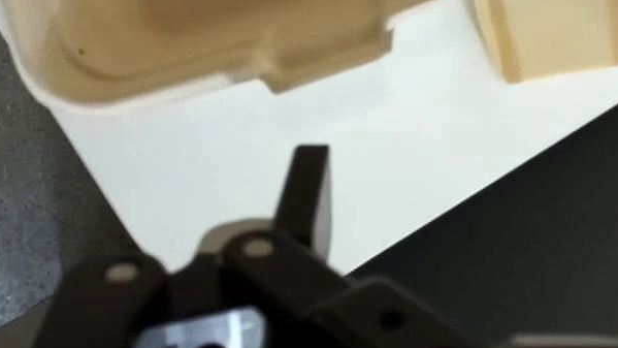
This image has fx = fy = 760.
What's the depth of the point at (217, 218) in this frame?
A. 5cm B. 23cm C. 11cm
-> B
Does the camera see the point at (38, 184) from a shorter distance than the point at (392, 148)?
A. No B. Yes
-> A
Based on this photo, what's the distance between the point at (392, 148) and the point at (222, 260)?
A. 11cm B. 16cm C. 24cm D. 35cm
-> A
